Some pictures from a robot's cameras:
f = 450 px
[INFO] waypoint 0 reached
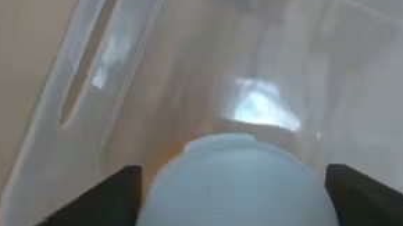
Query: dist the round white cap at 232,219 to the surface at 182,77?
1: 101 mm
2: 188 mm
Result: 1
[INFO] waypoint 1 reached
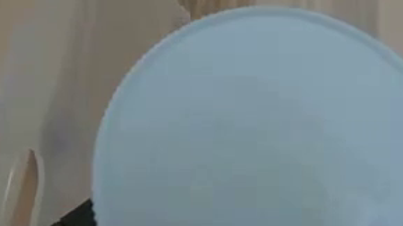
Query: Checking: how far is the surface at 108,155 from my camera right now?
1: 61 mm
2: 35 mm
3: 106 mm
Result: 1
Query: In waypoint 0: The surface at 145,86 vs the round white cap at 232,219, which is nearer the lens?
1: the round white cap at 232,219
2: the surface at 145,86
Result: 1
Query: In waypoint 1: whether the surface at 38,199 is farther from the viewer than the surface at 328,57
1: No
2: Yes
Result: 2
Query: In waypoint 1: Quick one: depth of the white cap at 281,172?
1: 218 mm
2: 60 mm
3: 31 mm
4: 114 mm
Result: 2
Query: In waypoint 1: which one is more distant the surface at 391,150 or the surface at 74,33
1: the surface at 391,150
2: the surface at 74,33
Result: 2
